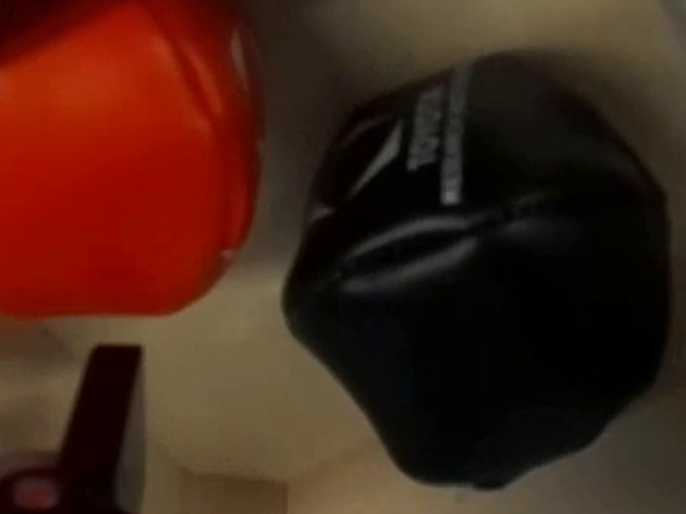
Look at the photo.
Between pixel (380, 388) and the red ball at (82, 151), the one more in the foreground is the red ball at (82, 151).
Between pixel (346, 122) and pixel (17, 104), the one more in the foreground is pixel (17, 104).
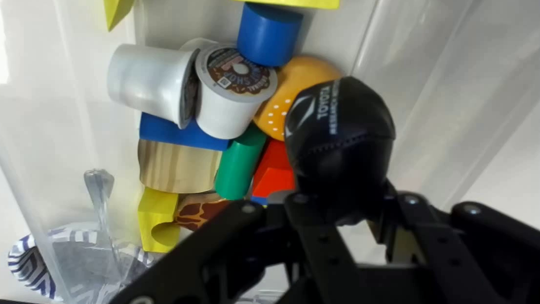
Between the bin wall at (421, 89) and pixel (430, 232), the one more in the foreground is pixel (430, 232).
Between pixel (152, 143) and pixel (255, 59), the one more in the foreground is pixel (255, 59).
